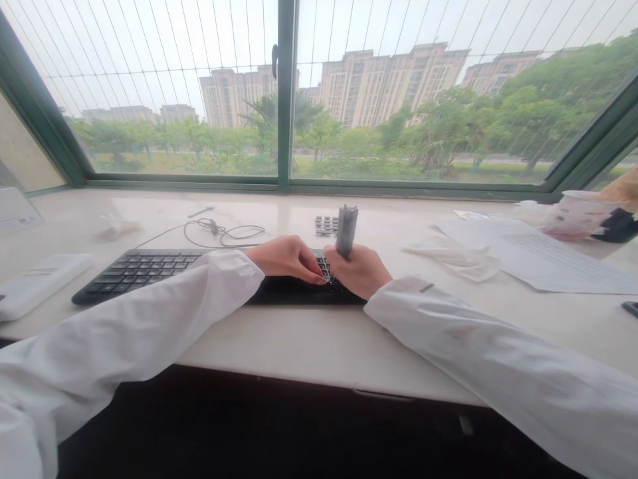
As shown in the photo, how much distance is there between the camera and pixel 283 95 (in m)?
0.605

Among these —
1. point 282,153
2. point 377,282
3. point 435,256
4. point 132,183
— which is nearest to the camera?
point 377,282

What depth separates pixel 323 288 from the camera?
0.307m

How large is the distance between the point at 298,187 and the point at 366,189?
0.265m

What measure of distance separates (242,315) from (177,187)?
85.8 cm

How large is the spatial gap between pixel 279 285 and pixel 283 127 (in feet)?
2.177

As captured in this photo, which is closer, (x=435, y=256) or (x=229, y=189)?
(x=435, y=256)

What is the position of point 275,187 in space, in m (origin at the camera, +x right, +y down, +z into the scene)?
(-0.168, -0.266, 0.777)

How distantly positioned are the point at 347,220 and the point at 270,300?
179 mm

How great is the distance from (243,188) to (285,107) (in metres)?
0.371

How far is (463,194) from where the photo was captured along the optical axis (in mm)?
879

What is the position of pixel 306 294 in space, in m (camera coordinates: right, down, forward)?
(-0.019, 0.105, 0.300)

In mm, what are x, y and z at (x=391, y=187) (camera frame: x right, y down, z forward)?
(269, -261, 845)

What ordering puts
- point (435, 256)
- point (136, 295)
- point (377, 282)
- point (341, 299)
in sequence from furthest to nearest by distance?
point (435, 256) → point (341, 299) → point (377, 282) → point (136, 295)

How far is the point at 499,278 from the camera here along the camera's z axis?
395 millimetres

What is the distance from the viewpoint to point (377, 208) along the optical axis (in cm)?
72.1

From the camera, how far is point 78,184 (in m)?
0.774

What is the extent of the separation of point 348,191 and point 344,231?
0.622 m

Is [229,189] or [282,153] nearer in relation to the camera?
[282,153]

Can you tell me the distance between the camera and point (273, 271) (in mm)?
271

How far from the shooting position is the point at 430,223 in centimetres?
60.4

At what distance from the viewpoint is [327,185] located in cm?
80.1

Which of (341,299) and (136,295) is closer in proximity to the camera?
(136,295)
